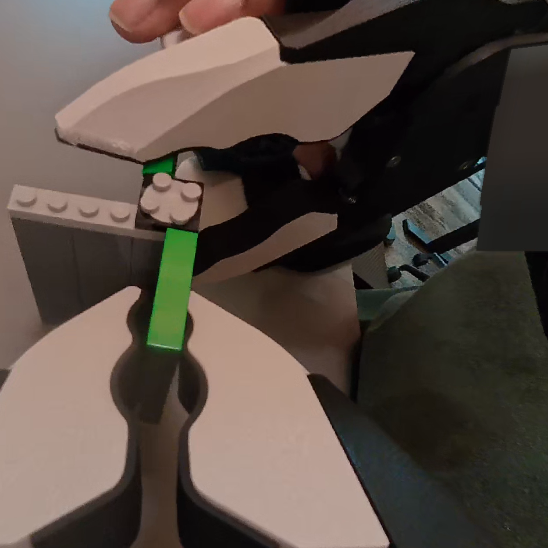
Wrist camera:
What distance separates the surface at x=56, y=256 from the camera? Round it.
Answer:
About 5 inches
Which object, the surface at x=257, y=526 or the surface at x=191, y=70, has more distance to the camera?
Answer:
The surface at x=191, y=70
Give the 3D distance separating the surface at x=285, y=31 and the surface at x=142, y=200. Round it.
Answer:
About 2 inches
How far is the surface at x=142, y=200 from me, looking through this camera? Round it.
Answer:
About 4 inches
